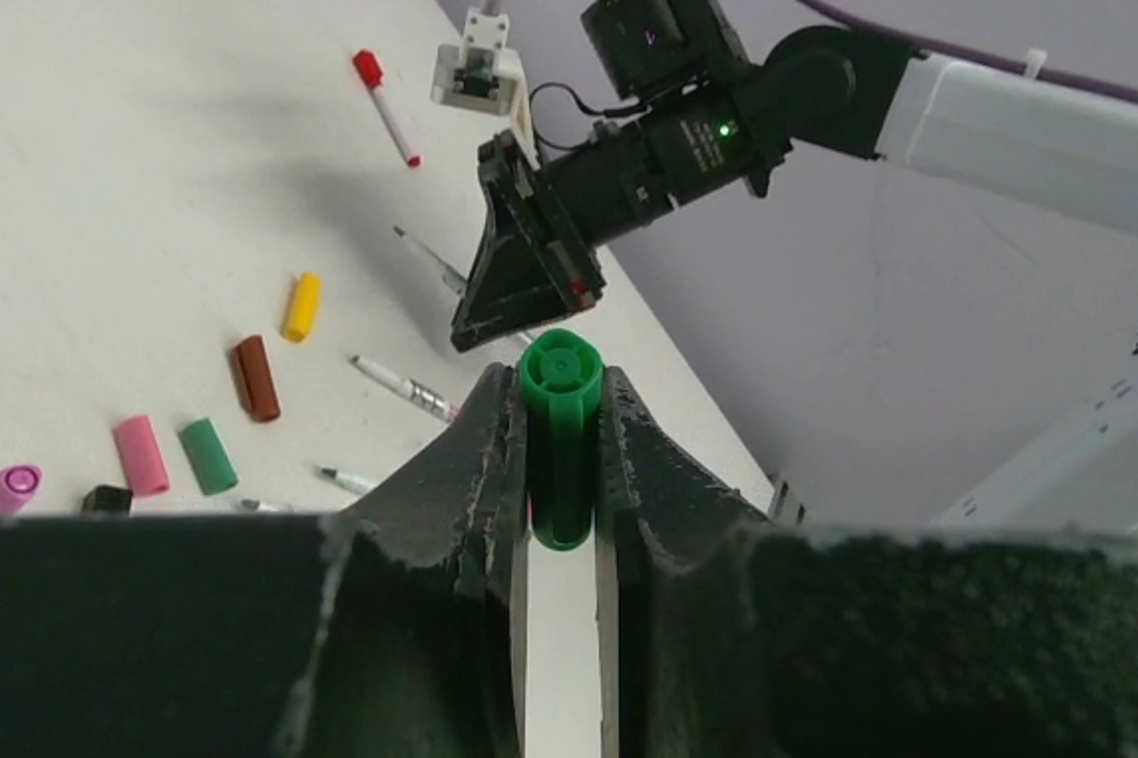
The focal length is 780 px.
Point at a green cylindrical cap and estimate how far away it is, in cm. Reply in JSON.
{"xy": [562, 371], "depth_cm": 12.0}
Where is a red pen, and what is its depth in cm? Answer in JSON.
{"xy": [369, 66], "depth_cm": 59.8}
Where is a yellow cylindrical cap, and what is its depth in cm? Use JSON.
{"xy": [301, 315], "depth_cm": 40.1}
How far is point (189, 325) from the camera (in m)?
0.355
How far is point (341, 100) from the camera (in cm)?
56.0
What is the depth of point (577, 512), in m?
0.126
